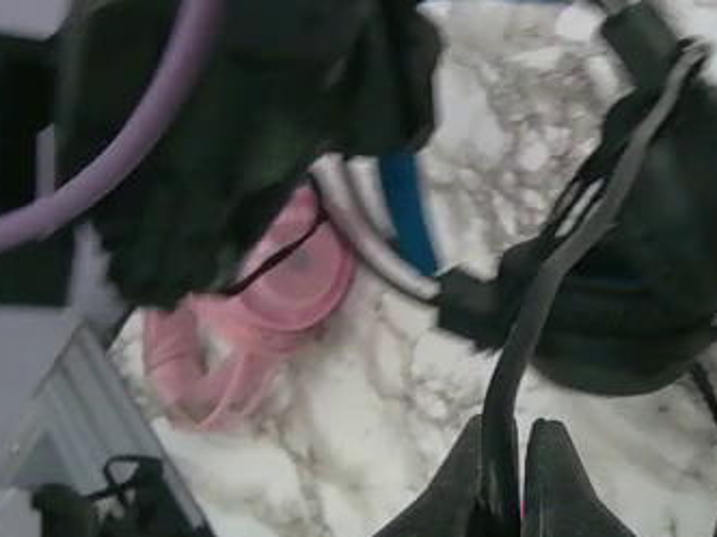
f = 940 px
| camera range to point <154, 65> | 27 cm. |
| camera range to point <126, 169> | 28 cm. |
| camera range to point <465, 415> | 58 cm. |
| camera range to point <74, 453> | 88 cm. |
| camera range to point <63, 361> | 94 cm. |
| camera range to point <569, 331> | 39 cm. |
